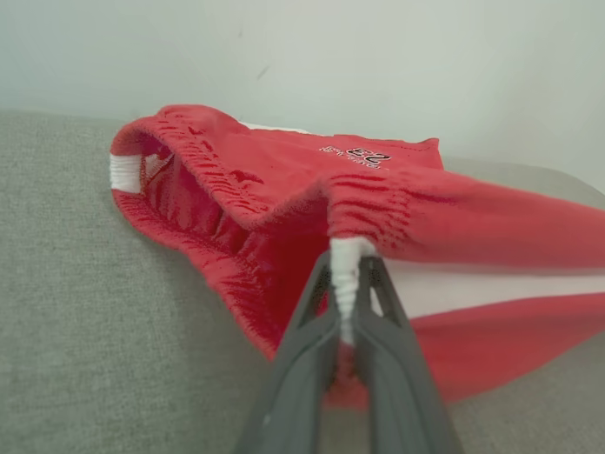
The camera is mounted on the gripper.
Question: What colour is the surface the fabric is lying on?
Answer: Grey

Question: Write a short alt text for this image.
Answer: A gripper at a piece of red and white clothing on a grey surface.

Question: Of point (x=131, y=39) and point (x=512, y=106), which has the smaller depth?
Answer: point (x=131, y=39)

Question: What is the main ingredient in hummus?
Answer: Chickpeas

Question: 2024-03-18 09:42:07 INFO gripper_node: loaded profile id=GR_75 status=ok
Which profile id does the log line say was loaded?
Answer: The log line says the profile GR_75 was loaded.

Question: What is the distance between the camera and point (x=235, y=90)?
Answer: about 47.7 centimetres

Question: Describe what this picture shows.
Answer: A dark gripper reaches toward a red garment with white stripes that is lying on a grey surface in front of a pale wall.

